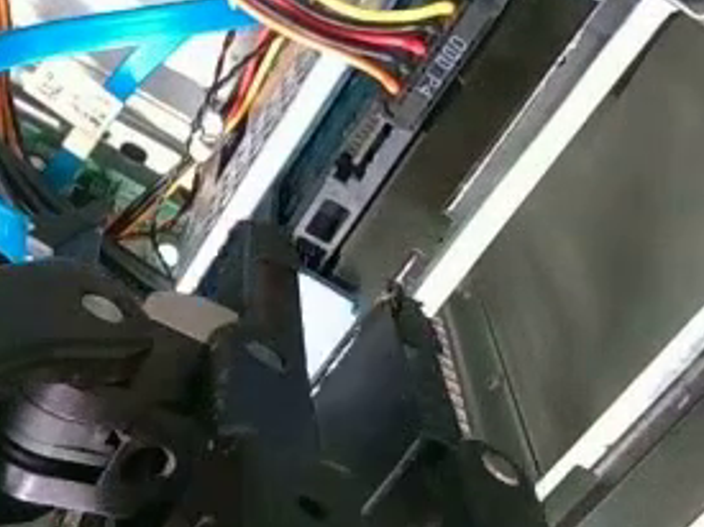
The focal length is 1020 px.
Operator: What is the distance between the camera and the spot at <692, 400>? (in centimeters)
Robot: 19 cm
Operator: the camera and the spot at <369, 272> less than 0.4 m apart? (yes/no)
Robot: yes
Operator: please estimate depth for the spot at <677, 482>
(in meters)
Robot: 0.19 m
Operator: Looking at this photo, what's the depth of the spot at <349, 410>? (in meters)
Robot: 0.14 m
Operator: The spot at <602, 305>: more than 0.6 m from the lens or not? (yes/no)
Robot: no
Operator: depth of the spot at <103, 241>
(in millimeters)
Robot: 272 mm
